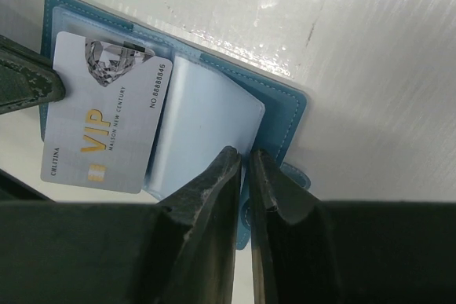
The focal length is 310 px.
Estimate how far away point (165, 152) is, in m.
0.178
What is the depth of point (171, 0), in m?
0.155
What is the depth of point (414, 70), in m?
0.136
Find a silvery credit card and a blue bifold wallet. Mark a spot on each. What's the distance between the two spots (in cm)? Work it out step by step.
Silvery credit card: pixel (100, 131), depth ≈ 16.6 cm
Blue bifold wallet: pixel (220, 104), depth ≈ 15.7 cm
Difference across the image ≈ 6.8 cm
Depth difference = 16.6 - 15.7 = 0.9 cm
Distance = √(difference across the image² + depth difference²) = √(6.8² + 0.9²) = 6.9 cm
